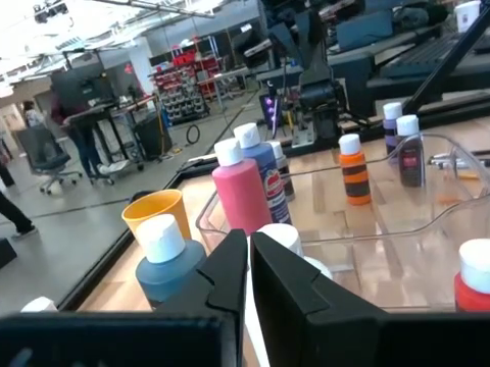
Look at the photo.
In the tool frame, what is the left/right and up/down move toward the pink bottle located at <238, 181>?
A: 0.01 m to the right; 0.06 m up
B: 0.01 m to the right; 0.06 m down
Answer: B: 0.01 m to the right; 0.06 m down
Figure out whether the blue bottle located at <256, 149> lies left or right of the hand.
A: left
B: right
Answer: B: right
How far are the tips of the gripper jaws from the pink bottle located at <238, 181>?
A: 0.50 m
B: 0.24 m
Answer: B: 0.24 m
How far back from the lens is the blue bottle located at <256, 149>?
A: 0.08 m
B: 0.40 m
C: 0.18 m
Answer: B: 0.40 m
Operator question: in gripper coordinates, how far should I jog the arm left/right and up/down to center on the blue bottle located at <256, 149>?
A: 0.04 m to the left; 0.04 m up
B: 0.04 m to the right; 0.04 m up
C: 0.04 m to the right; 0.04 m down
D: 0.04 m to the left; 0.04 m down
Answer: C: 0.04 m to the right; 0.04 m down
